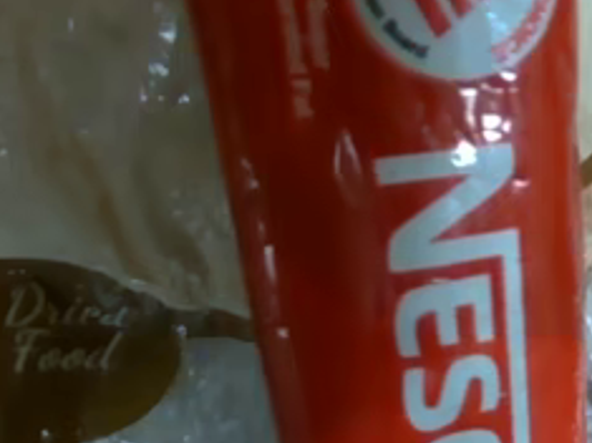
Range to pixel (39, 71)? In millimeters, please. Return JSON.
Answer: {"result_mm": 92}
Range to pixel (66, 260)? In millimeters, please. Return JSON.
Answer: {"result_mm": 96}
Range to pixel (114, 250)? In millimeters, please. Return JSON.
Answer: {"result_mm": 95}
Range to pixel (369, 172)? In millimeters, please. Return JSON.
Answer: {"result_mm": 58}
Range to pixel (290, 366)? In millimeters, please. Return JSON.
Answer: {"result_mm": 64}
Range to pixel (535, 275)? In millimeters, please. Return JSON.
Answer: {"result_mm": 61}
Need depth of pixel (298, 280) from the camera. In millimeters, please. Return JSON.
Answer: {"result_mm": 62}
